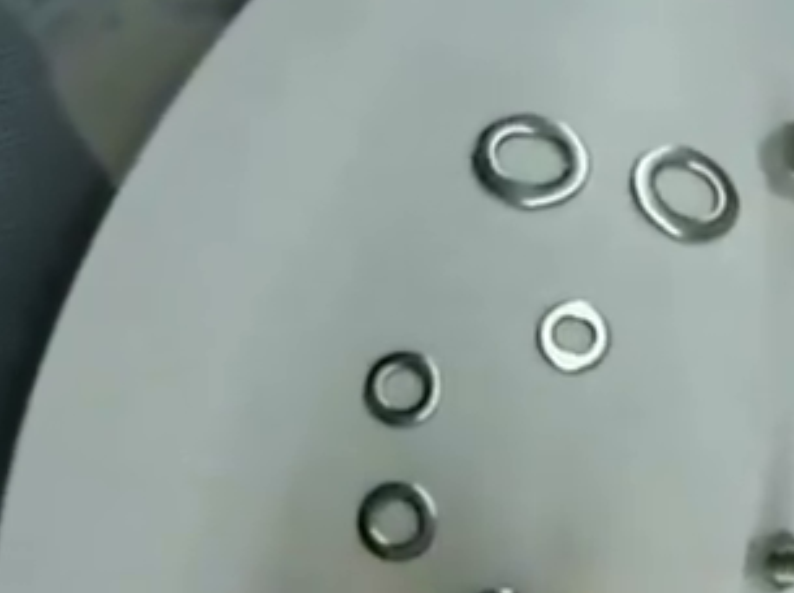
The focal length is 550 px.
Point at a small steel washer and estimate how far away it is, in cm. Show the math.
Position in the image: (391, 495)
Endpoints: (357, 521), (436, 521)
Apparent size = 436 - 357 = 79 px
True size ≈ 1.9 cm
Depth = focal length × true size / apparent size = 550 × 1.9 / 79 = 13.2 cm
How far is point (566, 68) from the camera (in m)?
0.172
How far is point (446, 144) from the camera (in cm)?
16.1
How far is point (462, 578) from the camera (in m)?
0.125
